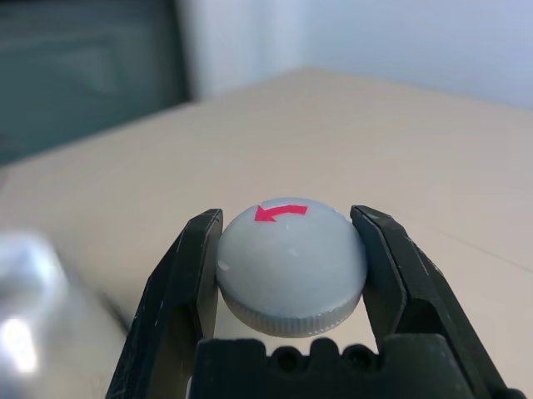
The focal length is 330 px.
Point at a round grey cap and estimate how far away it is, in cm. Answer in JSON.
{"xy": [291, 264], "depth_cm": 10.2}
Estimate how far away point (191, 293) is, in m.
0.082
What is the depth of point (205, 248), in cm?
9.8
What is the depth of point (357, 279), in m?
0.103
